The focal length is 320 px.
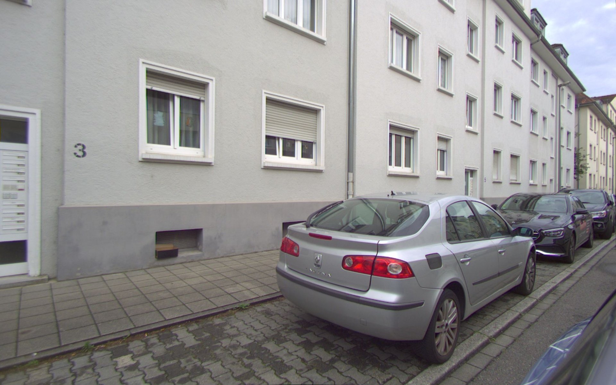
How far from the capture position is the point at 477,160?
13.9 meters

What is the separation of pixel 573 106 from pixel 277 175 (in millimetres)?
32112

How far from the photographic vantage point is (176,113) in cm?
583

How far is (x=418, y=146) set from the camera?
10.6 m

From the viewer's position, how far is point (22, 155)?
4536 mm

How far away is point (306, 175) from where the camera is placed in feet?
24.9

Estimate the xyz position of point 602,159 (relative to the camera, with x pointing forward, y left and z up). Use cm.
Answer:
(3847, -3606, 338)

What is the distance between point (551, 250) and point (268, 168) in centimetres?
597

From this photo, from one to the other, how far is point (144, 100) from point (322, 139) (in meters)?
4.10

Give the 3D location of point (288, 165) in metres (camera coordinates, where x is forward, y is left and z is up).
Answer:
(7.16, 0.35, 0.51)

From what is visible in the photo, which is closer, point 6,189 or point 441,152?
point 6,189

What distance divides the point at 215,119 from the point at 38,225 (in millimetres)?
3139

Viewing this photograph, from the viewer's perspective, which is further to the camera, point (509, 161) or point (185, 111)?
point (509, 161)

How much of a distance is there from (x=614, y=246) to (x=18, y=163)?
13272 millimetres

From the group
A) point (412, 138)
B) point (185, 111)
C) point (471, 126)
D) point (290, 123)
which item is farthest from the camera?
point (471, 126)

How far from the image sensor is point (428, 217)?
117 inches

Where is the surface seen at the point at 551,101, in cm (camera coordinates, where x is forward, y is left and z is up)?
(2236, -1739, 589)

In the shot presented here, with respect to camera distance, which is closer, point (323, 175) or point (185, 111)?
point (185, 111)

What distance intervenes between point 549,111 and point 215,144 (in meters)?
24.8

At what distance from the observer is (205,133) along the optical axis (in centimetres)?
611

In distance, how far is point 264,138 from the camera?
24.1ft

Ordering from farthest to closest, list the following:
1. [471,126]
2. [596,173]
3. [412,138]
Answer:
1. [596,173]
2. [471,126]
3. [412,138]

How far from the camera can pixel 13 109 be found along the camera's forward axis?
4.32 meters
